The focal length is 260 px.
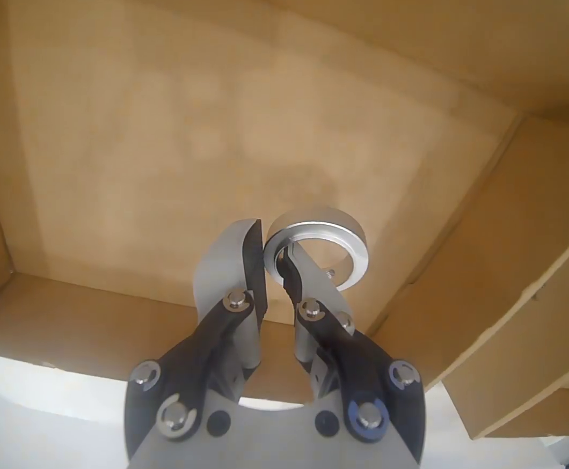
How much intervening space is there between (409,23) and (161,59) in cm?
11.4

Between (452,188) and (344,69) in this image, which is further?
(452,188)

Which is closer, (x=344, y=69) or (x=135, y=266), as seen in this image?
(x=344, y=69)

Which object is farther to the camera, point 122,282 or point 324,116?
point 122,282

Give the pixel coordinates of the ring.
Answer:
(316, 252)

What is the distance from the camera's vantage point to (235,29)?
0.12 metres

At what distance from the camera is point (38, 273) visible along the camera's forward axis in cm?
17.8

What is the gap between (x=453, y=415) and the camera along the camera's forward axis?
1.123 ft

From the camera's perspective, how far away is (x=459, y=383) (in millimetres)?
253

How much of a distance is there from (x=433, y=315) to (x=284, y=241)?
0.12 metres

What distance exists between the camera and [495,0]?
0.264ft

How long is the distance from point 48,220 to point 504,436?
444mm

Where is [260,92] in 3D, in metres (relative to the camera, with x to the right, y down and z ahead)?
(-0.013, -0.073, 0.133)

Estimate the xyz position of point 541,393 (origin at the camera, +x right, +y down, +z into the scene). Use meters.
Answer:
(0.202, 0.124, 0.183)

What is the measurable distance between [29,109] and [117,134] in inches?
1.90

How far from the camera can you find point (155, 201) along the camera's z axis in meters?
0.16

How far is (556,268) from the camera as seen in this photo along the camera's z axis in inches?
4.48

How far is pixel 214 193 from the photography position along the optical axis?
158 mm
